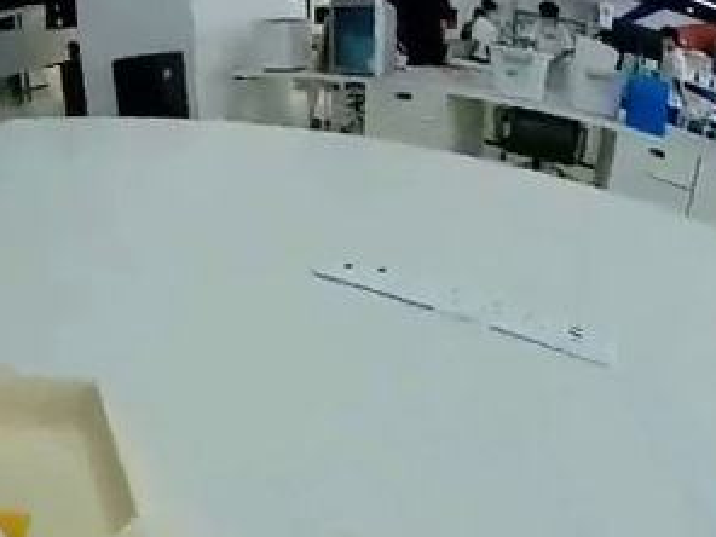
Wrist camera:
Tell me the depth offset from the tray @ <61, 429> to the spot at <422, 110>. No need to be exact. Answer: 2.0 metres
Determine the distance from the tray @ <61, 429> to the spot at <344, 15>. No need to be exact. Answer: 2.5 metres
Work out how far the spot at <344, 15> is from the camera's viewpoint. No need to be exact. Answer: 2.3 metres
What's farther from the viewpoint: the spot at <20, 8> or the spot at <105, 66>? Answer: the spot at <20, 8>
